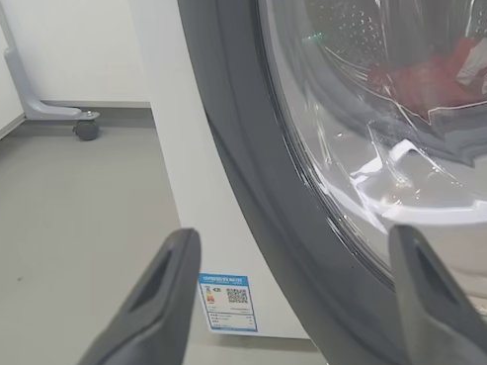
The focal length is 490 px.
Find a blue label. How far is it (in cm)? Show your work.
Position in the image: (226, 303)
Edge pixels: (204, 308), (252, 299)
Span in pixels = sqrt((252 - 204)^2 + (308 - 299)^2) = 49 px
Actual span ≈ 6.1 cm
Distance from the camera = focal length * actual span / span in pixels = 490 * 6.1 / 49 = 61.0 cm
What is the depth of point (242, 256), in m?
0.53
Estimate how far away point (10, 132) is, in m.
1.09
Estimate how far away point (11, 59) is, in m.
1.05
